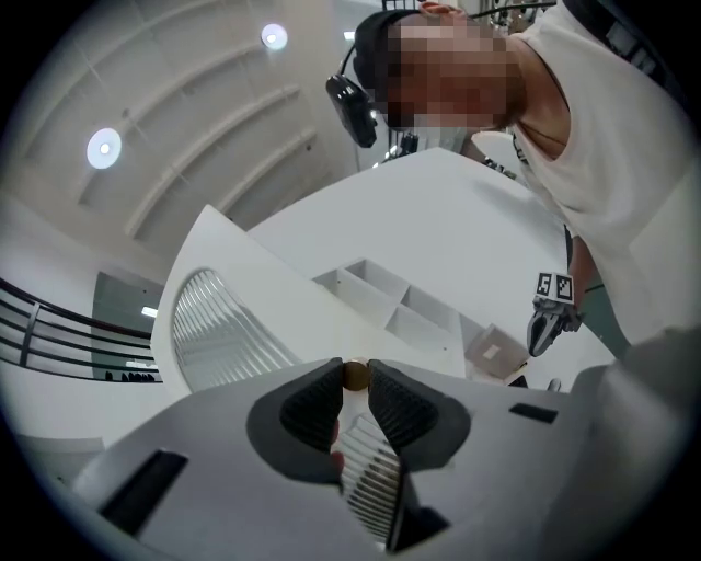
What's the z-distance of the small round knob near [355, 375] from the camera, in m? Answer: About 0.11 meters from the camera.
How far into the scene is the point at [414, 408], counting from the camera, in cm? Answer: Roughly 6 centimeters.
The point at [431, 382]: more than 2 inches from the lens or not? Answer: yes
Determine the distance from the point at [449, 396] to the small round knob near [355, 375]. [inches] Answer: Roughly 3 inches.
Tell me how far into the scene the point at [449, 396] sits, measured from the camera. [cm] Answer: It's roughly 5 centimeters from the lens.
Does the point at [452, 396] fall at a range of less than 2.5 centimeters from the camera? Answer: no
